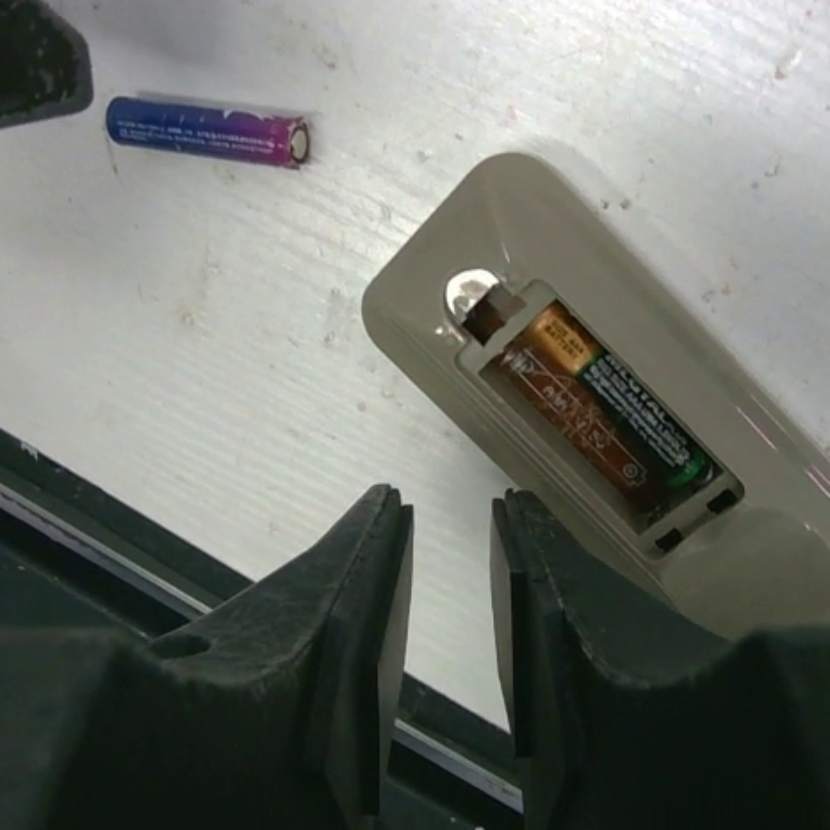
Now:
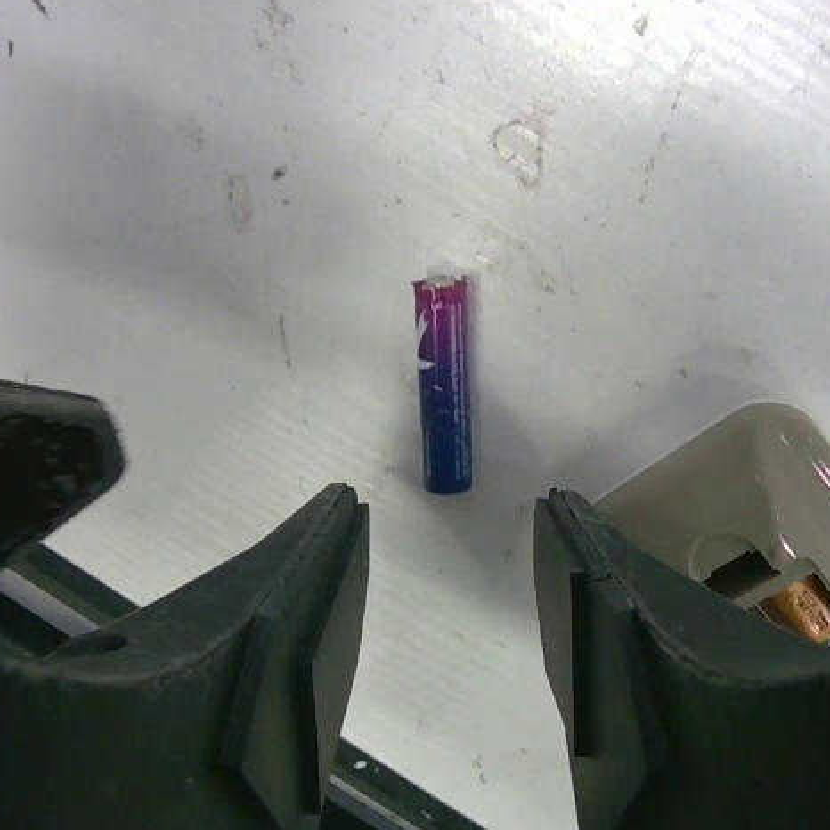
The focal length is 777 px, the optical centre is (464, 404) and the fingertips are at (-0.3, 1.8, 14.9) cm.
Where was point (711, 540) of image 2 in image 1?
[461, 277]
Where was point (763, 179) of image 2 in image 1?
out of view
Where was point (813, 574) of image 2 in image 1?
[555, 301]
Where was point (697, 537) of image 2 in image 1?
[448, 276]
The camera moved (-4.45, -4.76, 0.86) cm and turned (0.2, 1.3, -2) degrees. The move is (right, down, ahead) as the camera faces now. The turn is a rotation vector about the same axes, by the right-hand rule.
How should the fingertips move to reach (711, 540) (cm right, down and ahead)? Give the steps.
Same point in image 1: (461, 277)
Lens distortion: small
Without the rotation = (461, 277) rotated by (-0.2, -1.3, 2) degrees = (448, 279)
Disparity in x = 448 - 711 = -263 px
Pixels from centre = 448 - 464 = -16 px
Depth = (focal length * move right - pixels from centre * move ahead) / disparity = (777 * (-4.45) - (-16) * 0.86) / (-263) = (-3457.65 - (-13.76)) / (-263) = -3443.89 / (-263) = 13.1 cm
Right of the camera = (x - centre x) * depth / focal length = (711 - 464) * 13.1 / 777 = 4.2 cm
Down from the camera = (y - centre y) * depth / focal length = (540 - 404) * 13.1 / 777 = 2.3 cm
Offset = (right, down, depth) - fingertips = (4.2, 2.3, 13.1) - (-0.3, 1.8, 14.9) = (4.5, 0.5, -1.8) cm
Between the fingers? maybe
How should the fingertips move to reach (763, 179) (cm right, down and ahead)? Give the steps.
Same point in image 1: out of view, so can't triangulate
Depth by eye: about 13.4 cm
Right of the camera = (x - centre x) * depth / focal length = (763 - 464) * 13.4 / 777 = 5.2 cm
Down from the camera = (y - centre y) * depth / focal length = (179 - 404) * 13.4 / 777 = -3.9 cm
Offset = (right, down, depth) - fingertips = (5.2, -3.9, 13.4) - (-0.3, 1.8, 14.9) = (5.5, -5.7, -1.5) cm
Between the fingers? no
